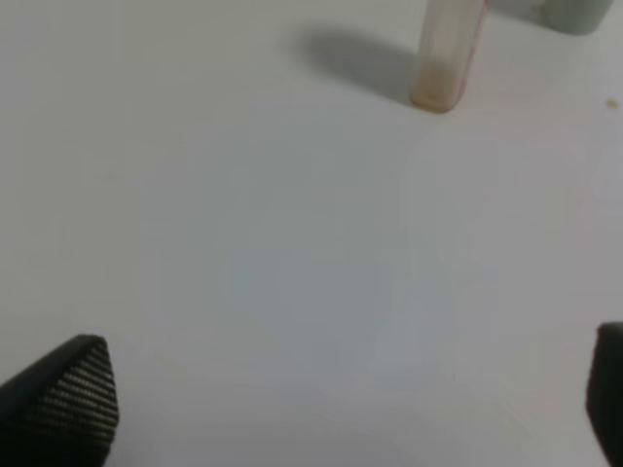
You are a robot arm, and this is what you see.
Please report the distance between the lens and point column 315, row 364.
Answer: Approx. 11.4 in
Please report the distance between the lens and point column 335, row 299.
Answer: Approx. 12.4 in
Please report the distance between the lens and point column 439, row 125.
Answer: Approx. 16.1 in
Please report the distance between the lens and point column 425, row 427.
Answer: Approx. 10.6 in
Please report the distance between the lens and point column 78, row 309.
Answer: Approx. 12.1 in
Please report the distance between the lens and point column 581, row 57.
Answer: Approx. 18.4 in
